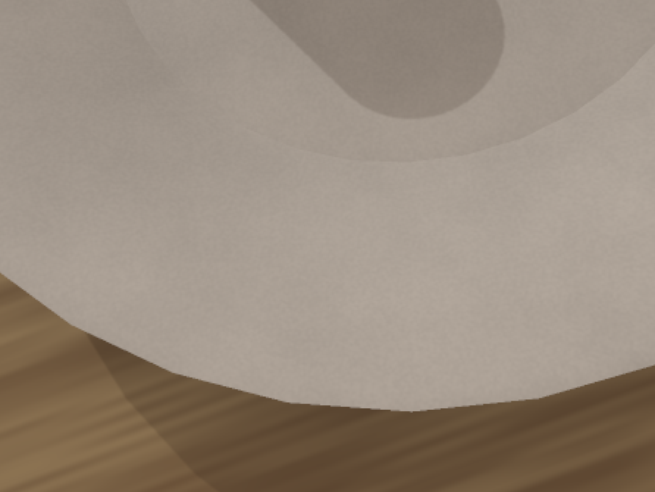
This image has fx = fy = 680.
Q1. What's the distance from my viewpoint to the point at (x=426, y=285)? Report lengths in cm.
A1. Estimated at 11cm.

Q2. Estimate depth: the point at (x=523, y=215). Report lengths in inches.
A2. Roughly 5in.

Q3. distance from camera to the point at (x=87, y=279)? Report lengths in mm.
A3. It's about 118mm away.

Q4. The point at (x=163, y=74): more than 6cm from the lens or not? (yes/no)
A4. yes

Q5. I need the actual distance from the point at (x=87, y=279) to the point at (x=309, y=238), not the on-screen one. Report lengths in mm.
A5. Somewhere around 39mm.

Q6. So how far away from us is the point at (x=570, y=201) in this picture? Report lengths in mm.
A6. Maybe 119mm.

